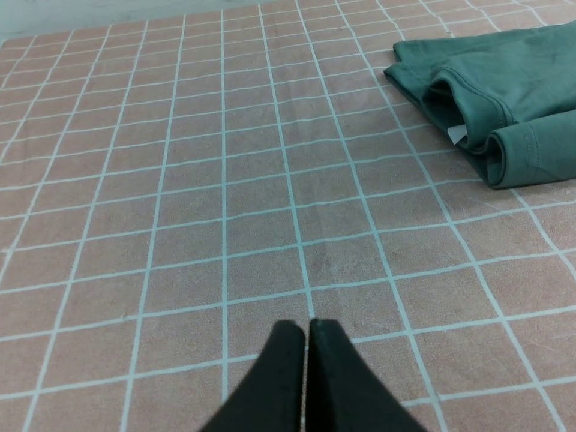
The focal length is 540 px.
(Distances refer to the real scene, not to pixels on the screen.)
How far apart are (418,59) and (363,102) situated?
3.35 inches

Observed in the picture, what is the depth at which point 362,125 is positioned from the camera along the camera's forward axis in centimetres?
44.7

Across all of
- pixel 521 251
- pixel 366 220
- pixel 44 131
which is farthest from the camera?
pixel 44 131

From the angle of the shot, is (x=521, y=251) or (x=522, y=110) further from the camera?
(x=522, y=110)

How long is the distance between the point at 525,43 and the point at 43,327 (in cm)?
42.6

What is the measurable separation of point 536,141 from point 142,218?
0.266 m

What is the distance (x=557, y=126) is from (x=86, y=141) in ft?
1.229

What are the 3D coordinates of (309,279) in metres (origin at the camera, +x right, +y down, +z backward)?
(0.013, 0.037, -0.317)

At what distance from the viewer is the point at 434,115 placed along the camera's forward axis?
16.31 inches

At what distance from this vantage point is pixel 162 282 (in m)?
0.331

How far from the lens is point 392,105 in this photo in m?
0.467

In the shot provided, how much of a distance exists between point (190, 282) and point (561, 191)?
9.61 inches

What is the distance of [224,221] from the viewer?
369 mm

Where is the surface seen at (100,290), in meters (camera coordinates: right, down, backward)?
(-0.114, 0.046, -0.332)

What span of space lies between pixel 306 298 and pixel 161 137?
9.26 inches

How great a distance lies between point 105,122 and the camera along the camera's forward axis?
50.8cm

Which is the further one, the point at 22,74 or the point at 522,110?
the point at 22,74

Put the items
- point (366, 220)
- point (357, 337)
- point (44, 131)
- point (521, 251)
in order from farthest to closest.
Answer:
point (44, 131) > point (366, 220) > point (521, 251) > point (357, 337)

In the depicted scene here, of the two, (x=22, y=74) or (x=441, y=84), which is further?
(x=22, y=74)

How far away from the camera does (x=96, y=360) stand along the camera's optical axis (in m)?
0.291

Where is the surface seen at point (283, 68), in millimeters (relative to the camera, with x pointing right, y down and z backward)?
(-5, -151, -555)

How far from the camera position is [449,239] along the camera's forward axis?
328 mm

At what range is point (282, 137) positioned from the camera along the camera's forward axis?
0.449 metres
